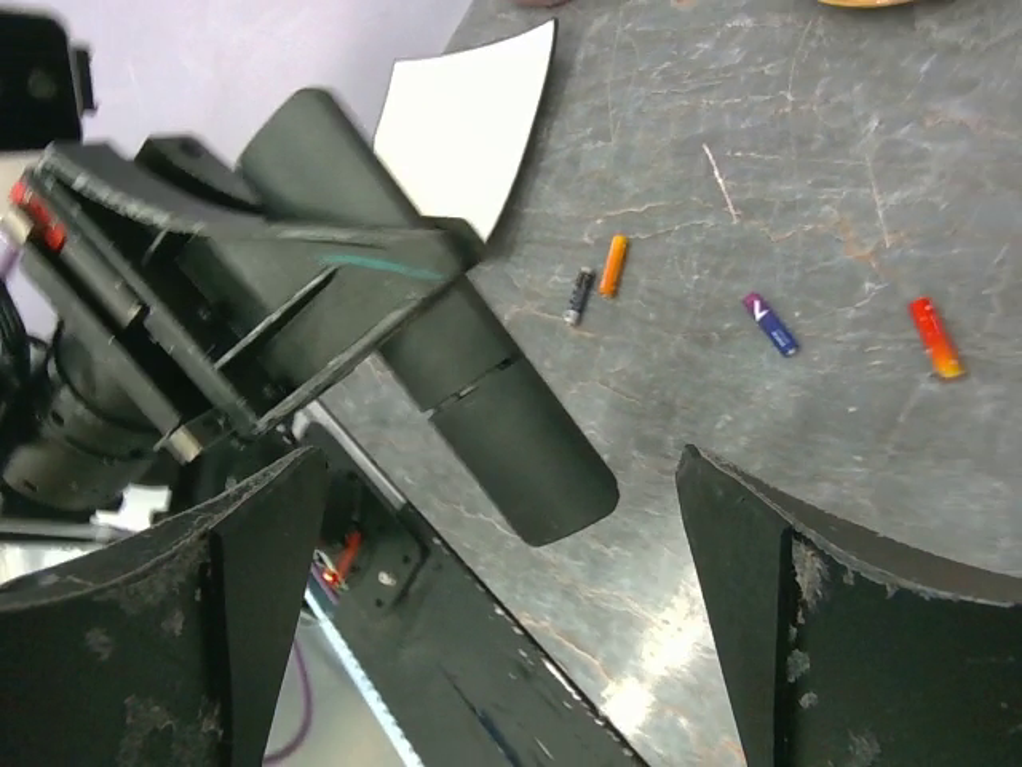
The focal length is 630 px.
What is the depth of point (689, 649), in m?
0.339
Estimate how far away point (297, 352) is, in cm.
19.1
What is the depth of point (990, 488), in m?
0.281
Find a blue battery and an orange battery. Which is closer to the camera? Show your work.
Blue battery: at (764, 315), depth ~ 35.6 cm
Orange battery: at (946, 360), depth ~ 29.7 cm
Depths: 29.7 < 35.6
Answer: orange battery
